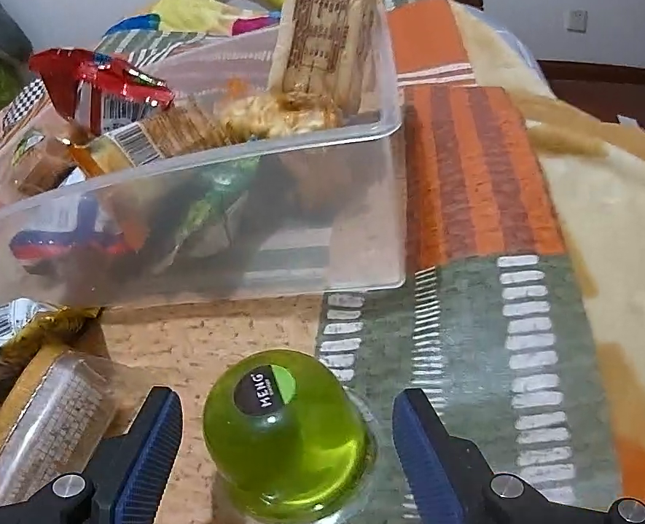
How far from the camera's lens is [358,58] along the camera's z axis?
0.190m

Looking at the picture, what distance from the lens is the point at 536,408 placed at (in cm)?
11.9

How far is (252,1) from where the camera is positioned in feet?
4.459

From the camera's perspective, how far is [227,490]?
0.404 ft

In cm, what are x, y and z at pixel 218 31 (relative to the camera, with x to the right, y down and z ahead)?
(-18.1, -42.4, 73.1)

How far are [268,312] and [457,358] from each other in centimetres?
7.7

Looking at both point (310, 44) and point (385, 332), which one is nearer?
point (385, 332)

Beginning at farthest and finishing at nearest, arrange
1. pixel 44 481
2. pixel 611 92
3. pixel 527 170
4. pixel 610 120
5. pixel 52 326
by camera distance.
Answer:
pixel 611 92, pixel 610 120, pixel 527 170, pixel 52 326, pixel 44 481

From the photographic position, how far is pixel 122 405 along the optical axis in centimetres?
15.6

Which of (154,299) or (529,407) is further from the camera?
(154,299)

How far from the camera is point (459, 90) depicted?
0.268 metres

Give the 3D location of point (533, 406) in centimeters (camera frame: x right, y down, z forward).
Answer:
(6.4, 4.2, 12.0)

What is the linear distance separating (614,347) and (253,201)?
0.130 metres

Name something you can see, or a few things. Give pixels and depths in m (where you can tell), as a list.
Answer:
- green jelly cup (283, 441): 0.105 m
- clear plastic bin (225, 215)

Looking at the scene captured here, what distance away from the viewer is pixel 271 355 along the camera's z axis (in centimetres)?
12.3

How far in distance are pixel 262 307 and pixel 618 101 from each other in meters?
1.743

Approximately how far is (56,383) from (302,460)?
0.094 m

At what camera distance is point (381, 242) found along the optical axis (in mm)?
154
